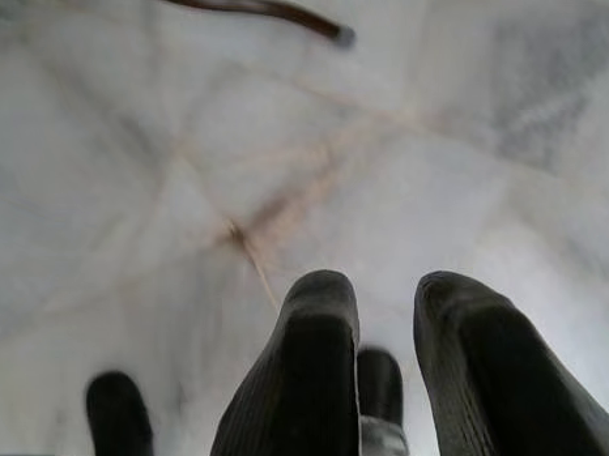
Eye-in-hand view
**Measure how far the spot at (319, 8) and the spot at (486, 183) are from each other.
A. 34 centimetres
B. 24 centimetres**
A

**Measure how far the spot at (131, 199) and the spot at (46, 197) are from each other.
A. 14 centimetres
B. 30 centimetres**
A

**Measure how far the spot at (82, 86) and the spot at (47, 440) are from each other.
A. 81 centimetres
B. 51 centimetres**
B

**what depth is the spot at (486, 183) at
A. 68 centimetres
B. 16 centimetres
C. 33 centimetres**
A

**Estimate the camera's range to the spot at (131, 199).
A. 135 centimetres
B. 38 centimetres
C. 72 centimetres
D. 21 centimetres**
C

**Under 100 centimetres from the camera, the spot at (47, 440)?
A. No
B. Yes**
B

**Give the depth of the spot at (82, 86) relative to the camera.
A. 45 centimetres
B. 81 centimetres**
B

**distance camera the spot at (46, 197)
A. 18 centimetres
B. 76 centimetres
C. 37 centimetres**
B

